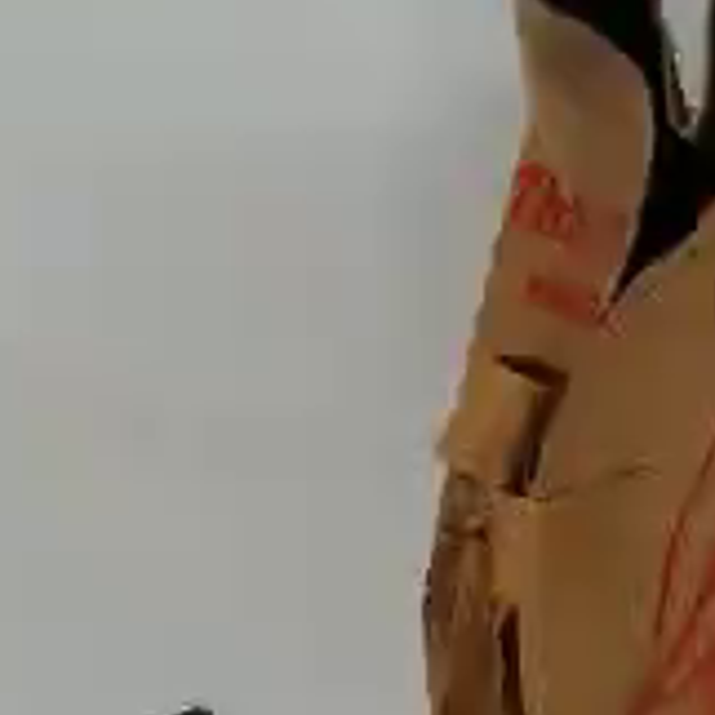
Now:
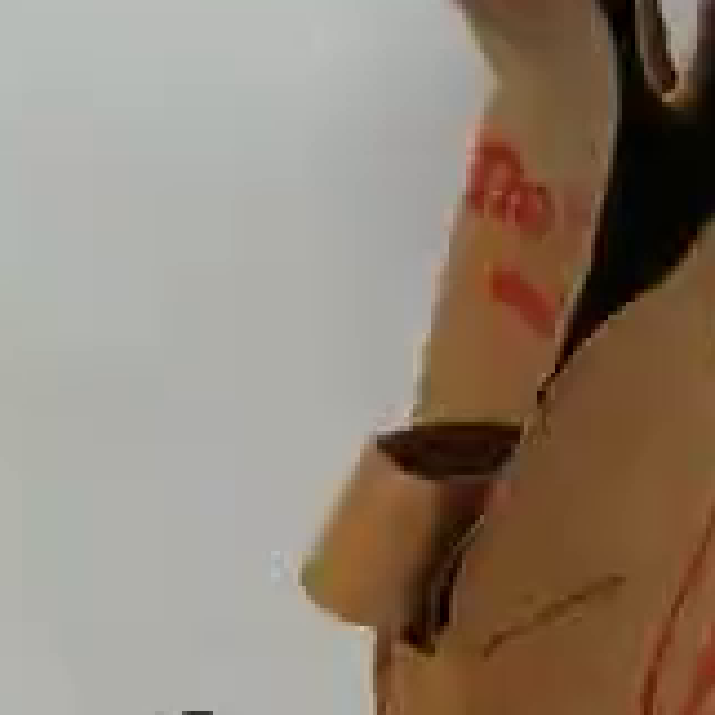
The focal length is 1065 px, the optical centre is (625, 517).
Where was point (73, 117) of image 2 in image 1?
[169, 145]
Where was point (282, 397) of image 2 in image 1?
[342, 388]
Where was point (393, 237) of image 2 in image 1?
[443, 250]
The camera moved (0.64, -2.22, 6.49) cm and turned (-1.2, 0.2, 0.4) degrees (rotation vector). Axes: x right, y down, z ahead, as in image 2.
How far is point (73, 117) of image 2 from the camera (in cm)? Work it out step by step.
In image 1: (169, 145)
Lens distortion: small
Without the rotation = (169, 145) rotated by (1.2, -0.2, -0.4) degrees = (158, 122)
Shift in x = 158 − 73 = 85 px
Pixels from centre = 158 − 625 = -467 px
Depth = (focal length × move right − pixels from centre × move ahead) / shift = (1065 × 0.64 − (-467) × 6.49) / 85 = (681.6 − (-3030.83)) / 85 = 3712.43 / 85 = 43.7 cm
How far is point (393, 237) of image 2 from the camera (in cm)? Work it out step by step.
In image 1: (443, 250)
Lens distortion: small
Without the rotation = (443, 250) rotated by (1.2, -0.2, -0.4) degrees = (436, 227)
Shift in x = 436 − 393 = 43 px
Pixels from centre = 436 − 625 = -189 px
Depth = (focal length × move right − pixels from centre × move ahead) / shift = (1065 × 0.64 − (-189) × 6.49) / 43 = (681.6 − (-1226.61)) / 43 = 1908.21 / 43 = 44.4 cm
